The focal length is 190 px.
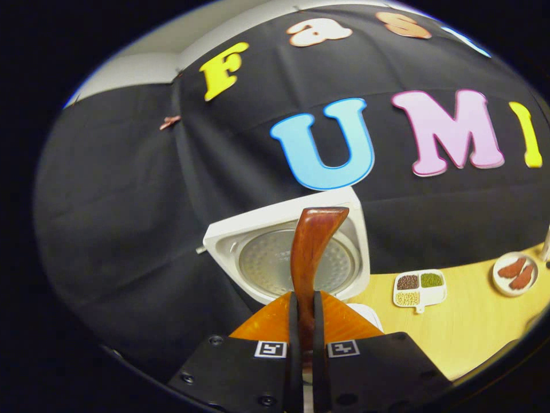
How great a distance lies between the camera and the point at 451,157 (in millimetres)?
333

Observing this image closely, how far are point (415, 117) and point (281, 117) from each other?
43.2cm

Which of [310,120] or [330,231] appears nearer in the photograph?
[330,231]

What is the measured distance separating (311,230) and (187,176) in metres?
0.72

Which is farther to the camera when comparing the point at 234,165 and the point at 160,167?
the point at 160,167

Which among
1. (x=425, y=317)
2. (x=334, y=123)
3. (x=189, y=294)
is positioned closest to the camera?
(x=425, y=317)

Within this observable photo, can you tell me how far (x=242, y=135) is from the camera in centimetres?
61.2

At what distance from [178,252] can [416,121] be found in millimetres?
1113

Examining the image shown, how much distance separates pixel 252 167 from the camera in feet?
2.06

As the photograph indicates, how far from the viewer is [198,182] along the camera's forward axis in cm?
68.5

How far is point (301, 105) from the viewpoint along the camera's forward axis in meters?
0.51

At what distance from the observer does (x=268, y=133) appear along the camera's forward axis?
58.1cm

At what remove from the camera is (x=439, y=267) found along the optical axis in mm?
442

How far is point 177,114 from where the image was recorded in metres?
0.65

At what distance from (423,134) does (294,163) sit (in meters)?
0.43

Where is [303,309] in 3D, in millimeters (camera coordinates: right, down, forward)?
(17, 82, 109)

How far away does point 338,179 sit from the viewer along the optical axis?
54.8 centimetres

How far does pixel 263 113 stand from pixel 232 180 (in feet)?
0.96

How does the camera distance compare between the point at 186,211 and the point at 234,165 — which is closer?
the point at 234,165

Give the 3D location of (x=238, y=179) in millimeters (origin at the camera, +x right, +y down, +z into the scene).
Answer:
(-134, -108, 643)

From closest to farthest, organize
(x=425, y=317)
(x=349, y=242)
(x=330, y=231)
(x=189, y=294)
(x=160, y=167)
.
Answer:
(x=330, y=231)
(x=349, y=242)
(x=425, y=317)
(x=160, y=167)
(x=189, y=294)

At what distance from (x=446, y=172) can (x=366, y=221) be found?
0.33m

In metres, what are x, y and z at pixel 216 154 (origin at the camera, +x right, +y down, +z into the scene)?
(-0.224, -0.218, 0.640)
